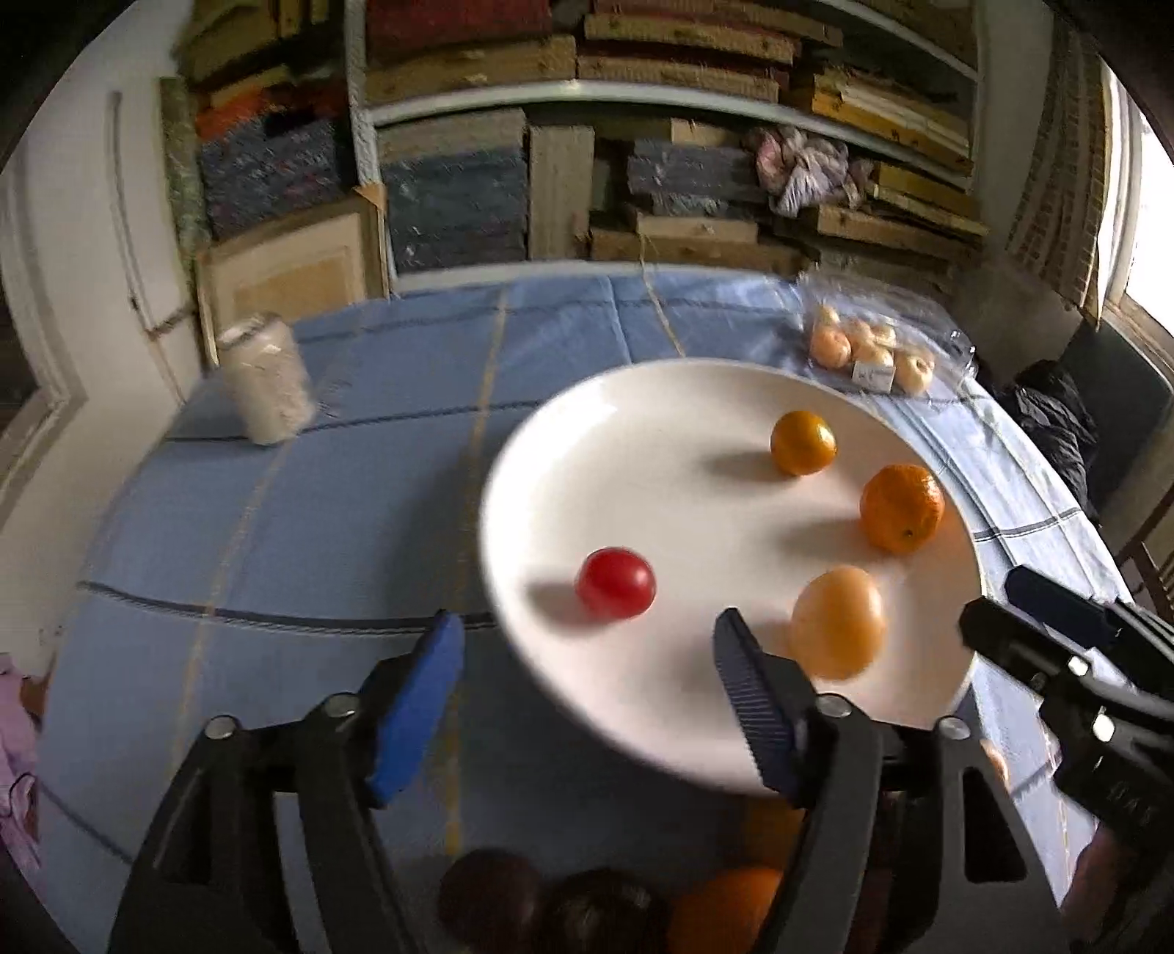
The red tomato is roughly 3 cm across.
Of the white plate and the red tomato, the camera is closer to the red tomato.
